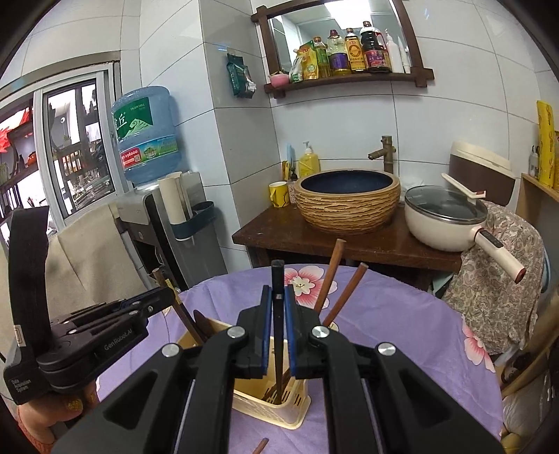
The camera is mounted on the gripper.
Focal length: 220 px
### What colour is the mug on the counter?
The mug is yellow.

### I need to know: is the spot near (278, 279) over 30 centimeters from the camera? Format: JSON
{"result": false}

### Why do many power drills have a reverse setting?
It lets the drill turn the other way, so it can take screws out or back a stuck bit out of a hole.

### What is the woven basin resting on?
The woven basin is resting on the dark wooden counter.

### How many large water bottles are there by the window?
Just one.

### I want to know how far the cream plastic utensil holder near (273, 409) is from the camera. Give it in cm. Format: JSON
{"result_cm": 14.2}

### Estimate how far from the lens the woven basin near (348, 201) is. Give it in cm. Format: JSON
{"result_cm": 56.9}

